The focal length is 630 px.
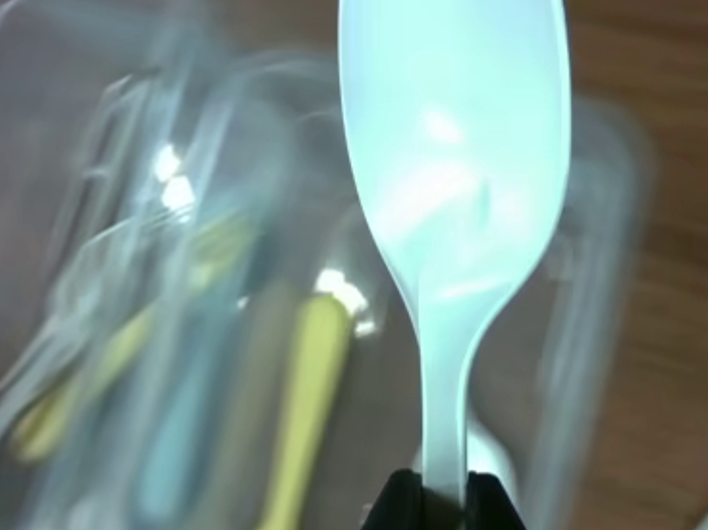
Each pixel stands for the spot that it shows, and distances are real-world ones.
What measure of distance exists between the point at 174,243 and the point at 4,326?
10.3 cm

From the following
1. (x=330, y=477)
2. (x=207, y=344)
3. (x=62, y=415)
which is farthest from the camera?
(x=62, y=415)

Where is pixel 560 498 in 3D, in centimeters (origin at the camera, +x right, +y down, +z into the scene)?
(8.5, 9.6, 24.8)

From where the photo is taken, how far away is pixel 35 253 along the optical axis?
1.133ft

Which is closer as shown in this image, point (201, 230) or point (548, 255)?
point (548, 255)

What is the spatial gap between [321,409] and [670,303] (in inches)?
6.20

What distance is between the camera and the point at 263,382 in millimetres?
295

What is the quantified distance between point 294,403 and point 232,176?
0.371 feet

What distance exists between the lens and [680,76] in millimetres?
254

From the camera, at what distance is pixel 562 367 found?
25.4 cm

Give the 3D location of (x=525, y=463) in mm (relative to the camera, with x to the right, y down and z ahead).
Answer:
(72, 83, 254)

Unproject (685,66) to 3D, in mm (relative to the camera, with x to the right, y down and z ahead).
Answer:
(143, -86, 253)

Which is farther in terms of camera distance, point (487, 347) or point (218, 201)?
point (218, 201)

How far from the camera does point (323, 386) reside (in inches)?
11.14

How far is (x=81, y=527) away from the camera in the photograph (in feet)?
1.034

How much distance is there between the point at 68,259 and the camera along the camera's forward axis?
13.31 inches

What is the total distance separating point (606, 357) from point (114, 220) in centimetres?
24.5

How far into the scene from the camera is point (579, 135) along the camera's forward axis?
0.868 feet

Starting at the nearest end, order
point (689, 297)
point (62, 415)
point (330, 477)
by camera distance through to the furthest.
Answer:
point (689, 297)
point (330, 477)
point (62, 415)

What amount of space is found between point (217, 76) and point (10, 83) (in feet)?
0.403

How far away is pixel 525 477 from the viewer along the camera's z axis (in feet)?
0.830
